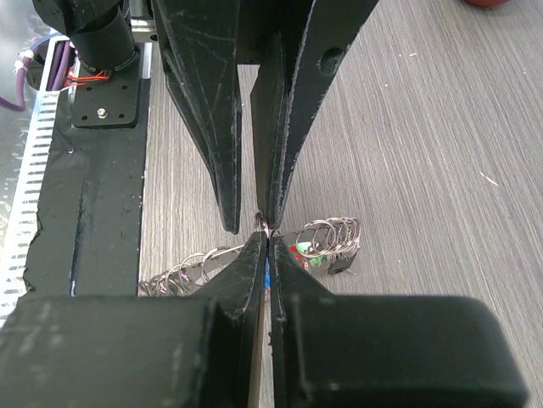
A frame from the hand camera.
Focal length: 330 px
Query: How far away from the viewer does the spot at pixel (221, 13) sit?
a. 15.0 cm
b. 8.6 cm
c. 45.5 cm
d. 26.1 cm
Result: b. 8.6 cm
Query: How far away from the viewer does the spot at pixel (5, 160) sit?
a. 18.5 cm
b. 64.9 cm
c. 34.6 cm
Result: c. 34.6 cm
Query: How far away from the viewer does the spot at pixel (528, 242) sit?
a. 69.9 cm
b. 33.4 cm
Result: b. 33.4 cm
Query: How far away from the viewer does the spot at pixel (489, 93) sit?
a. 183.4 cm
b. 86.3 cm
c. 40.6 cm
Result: c. 40.6 cm
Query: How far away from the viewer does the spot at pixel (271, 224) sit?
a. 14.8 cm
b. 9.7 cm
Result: a. 14.8 cm
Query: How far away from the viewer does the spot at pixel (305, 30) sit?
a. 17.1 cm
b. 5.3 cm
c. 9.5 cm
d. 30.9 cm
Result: c. 9.5 cm
